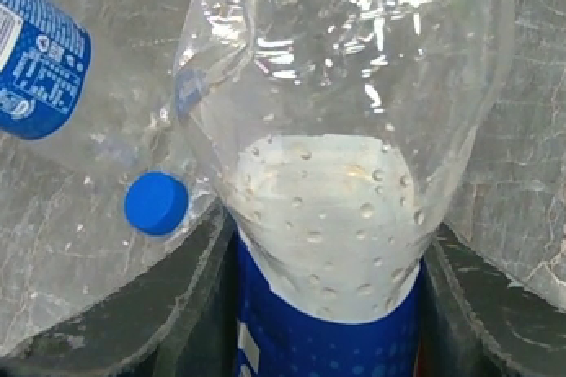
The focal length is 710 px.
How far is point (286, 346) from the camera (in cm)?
9.4
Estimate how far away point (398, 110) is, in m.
0.08
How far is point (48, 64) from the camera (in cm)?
29.3
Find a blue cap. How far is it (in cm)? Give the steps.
Position in the image: (155, 198)
Opposite edges: (142, 231), (169, 177)
Apparent size = √((169 − 142)² + (231 − 177)²) = 60 px
Real size ≈ 2.8 cm
Distance from the camera = focal length × real size / apparent size = 710 × 2.8 / 60 = 33.1 cm
